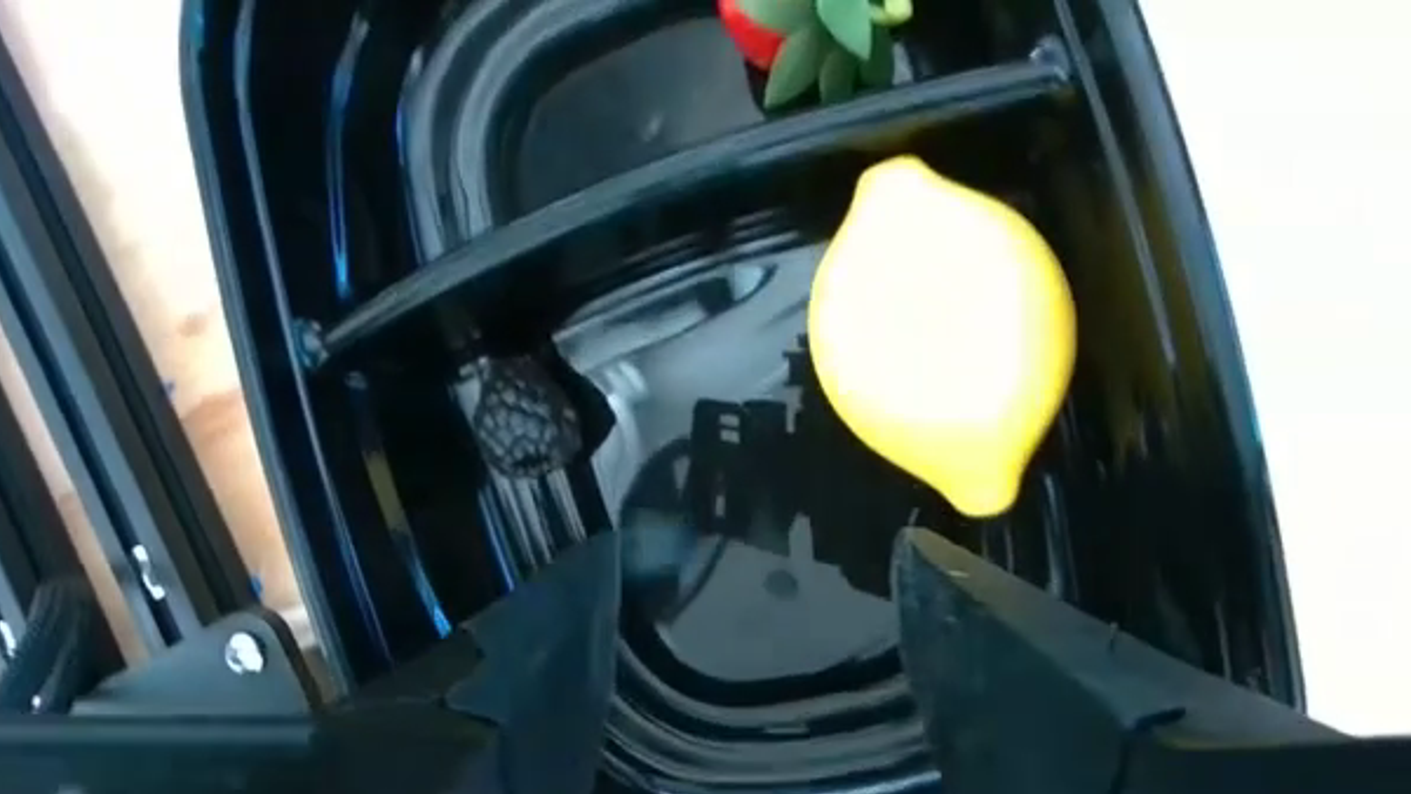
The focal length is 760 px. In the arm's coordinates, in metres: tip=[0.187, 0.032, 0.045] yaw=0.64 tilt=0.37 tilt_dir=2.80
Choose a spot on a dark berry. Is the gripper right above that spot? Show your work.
Dark berry: at (524, 416)
Where the gripper would land: (771, 505)
Offset right in the picture ≈ -0.051 m
Offset up in the picture ≈ 0.020 m
Picture right, in the arm's axes = (cos(yaw), sin(yaw)) = (cos(0.64), sin(0.64)) = (0.802, 0.597)
Picture up, in the arm's axes = (-sin(yaw), cos(yaw)) = (-0.597, 0.802)
Move = offset right × picture right + offset up × picture up = -0.051 × (0.802, 0.597) + 0.020 × (-0.597, 0.802) = (-0.053, -0.014) m
New position = tip + move = (0.187, 0.032) + (-0.053, -0.014) = (0.134, 0.018) m
Distance to move = √((-0.053)² + (-0.014)²) = 0.055 m
Lined up (within 0.02 m)? 0.055 ≥ 0.02, so no
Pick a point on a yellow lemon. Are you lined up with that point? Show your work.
Yellow lemon: at (942, 332)
Where the gripper would land: (771, 505)
Offset right in the picture ≈ 0.030 m
Offset up in the picture ≈ 0.034 m
Picture right, in the arm's axes = (cos(yaw), sin(yaw)) = (cos(0.64), sin(0.64)) = (0.802, 0.597)
Picture up, in the arm's axes = (-sin(yaw), cos(yaw)) = (-0.597, 0.802)
Move = offset right × picture right + offset up × picture up = 0.030 × (0.802, 0.597) + 0.034 × (-0.597, 0.802) = (0.004, 0.045) m
New position = tip + move = (0.187, 0.032) + (0.004, 0.045) = (0.191, 0.077) m
Distance to move = √(0.004² + 0.045²) = 0.045 m
Lined up (within 0.02 m)? 0.045 ≥ 0.02, so no
